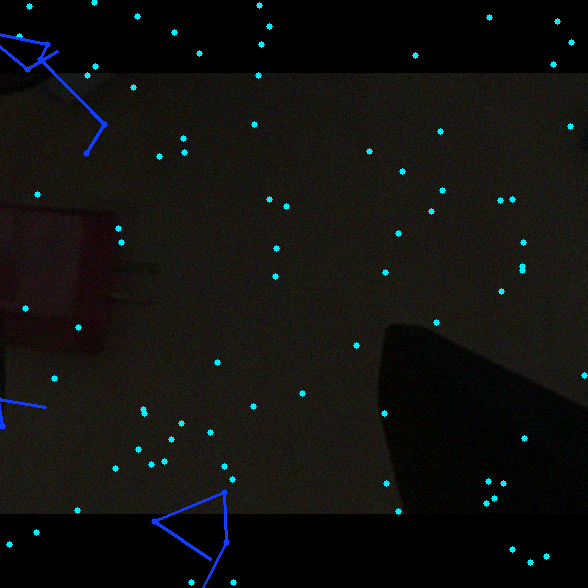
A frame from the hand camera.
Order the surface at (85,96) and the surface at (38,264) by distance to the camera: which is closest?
the surface at (38,264)

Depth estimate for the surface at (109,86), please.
38.1cm

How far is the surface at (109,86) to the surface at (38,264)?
10.7cm

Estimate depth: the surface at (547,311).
35.8cm

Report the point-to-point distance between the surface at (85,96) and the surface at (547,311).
19.8cm

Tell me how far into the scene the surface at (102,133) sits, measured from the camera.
36.9cm

